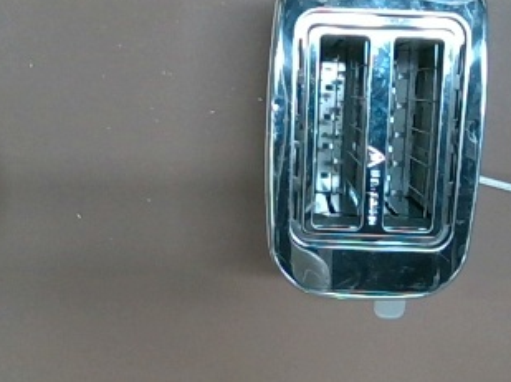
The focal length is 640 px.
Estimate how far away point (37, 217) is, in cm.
64.4
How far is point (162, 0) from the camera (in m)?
0.609
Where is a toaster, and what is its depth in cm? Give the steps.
Position in the image: (376, 71)
Endpoints: (267, 121), (482, 130)
Size in the image = sqrt((482 - 267)^2 + (130 - 121)^2) = 215 px
Physical size ≈ 15.4 cm
Depth = focal length * physical size / size in the image = 640 * 15.4 / 215 = 45.8 cm
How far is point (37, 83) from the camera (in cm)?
62.1
